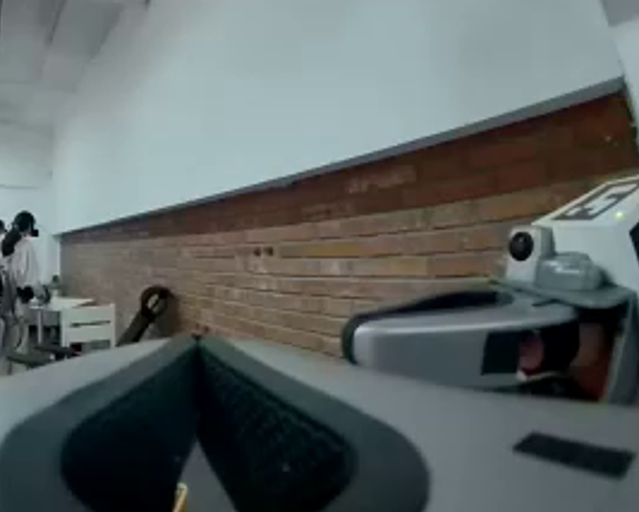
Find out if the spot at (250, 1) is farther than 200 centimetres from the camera no
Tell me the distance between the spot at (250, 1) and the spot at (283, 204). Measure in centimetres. approximately 73.8 centimetres
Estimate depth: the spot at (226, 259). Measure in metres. approximately 1.491 metres
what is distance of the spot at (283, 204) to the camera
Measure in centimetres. approximately 124.3 centimetres
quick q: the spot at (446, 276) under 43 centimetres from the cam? no
